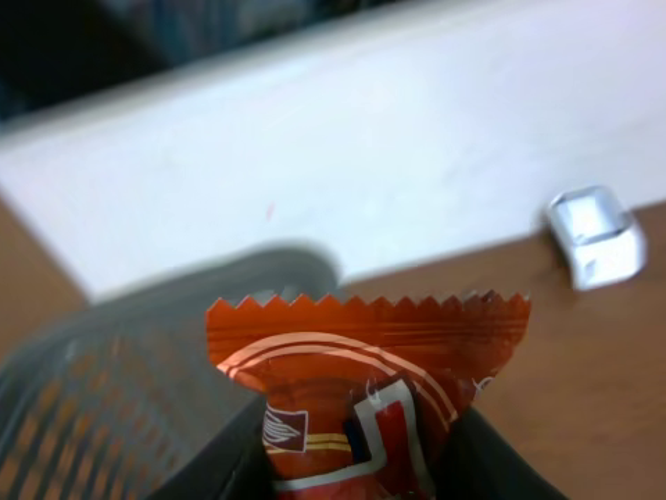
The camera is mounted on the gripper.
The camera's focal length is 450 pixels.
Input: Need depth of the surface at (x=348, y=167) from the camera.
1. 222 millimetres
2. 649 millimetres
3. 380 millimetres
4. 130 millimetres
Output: 2.
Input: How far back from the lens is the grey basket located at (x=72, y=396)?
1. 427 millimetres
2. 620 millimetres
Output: 1.
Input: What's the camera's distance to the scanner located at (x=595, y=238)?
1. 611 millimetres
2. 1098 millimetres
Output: 1.
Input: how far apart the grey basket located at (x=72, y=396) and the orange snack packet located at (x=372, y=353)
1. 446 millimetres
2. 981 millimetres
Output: 1.
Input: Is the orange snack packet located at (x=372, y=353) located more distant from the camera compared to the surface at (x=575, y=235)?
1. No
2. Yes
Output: 1.
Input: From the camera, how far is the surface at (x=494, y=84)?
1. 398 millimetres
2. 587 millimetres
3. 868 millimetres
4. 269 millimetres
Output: 2.
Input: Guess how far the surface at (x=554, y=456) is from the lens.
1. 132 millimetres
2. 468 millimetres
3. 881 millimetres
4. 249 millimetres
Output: 2.
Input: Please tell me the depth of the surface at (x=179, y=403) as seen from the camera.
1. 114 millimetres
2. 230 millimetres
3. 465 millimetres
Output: 3.
